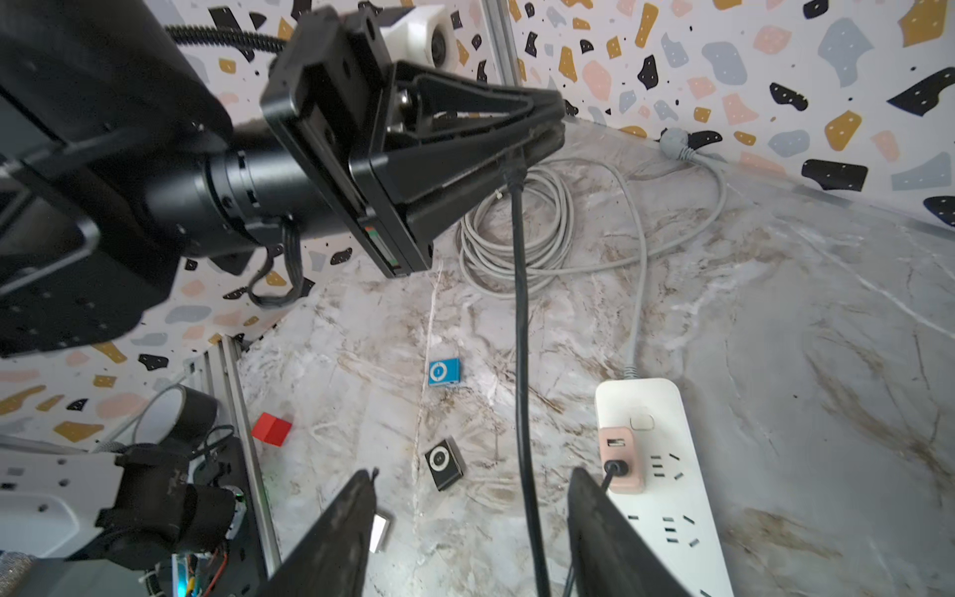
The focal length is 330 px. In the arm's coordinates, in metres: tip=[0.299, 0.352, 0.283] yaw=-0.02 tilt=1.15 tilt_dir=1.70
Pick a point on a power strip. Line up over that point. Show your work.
Power strip: pixel (668, 513)
Spot straight below the gripper: (568, 547)
Gap right in the image: about 0.083 m
Gap up in the image: about 0.019 m
Image right, in the arm's axes = (cos(yaw), sin(yaw)) = (cos(-0.02), sin(-0.02)) = (1.000, -0.020)
Image up, in the arm's axes = (-sin(yaw), cos(yaw)) = (0.020, 1.000)
Move = gap right * image right + gap up * image up = 0.083 * (1.000, -0.020) + 0.019 * (0.020, 1.000) = (0.083, 0.017) m
Goal = tip + move = (0.299, 0.352) + (0.083, 0.017) = (0.382, 0.369) m
Distance to move = sqrt(0.083^2 + 0.017^2) = 0.085 m
Lined up already (within 0.02 m)? 0.085 >= 0.02, so no
